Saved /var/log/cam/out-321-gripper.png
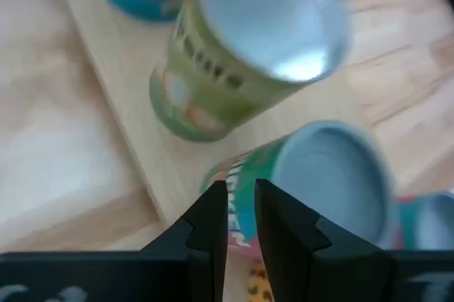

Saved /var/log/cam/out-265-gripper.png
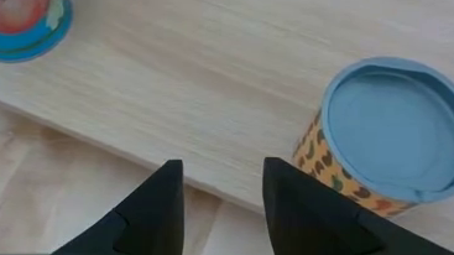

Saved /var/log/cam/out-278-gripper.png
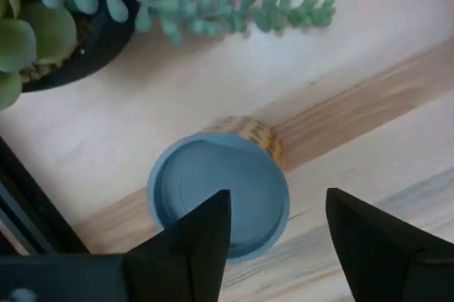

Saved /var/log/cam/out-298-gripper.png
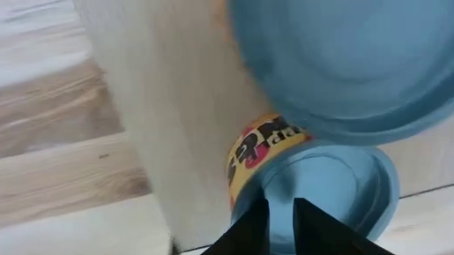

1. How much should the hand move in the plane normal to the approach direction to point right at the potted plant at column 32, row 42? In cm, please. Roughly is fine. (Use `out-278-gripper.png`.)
9 centimetres left and 6 centimetres up
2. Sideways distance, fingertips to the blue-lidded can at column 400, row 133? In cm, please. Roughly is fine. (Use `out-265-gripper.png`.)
8 centimetres right
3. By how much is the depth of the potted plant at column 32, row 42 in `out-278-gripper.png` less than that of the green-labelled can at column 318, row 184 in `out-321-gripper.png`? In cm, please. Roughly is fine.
3 centimetres
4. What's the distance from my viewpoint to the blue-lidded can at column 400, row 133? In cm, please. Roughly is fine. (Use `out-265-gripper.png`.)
~17 centimetres
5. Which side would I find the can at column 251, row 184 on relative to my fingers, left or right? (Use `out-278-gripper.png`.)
left
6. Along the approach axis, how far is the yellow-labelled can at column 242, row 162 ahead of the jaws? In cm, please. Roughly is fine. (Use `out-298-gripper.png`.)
~1 centimetre
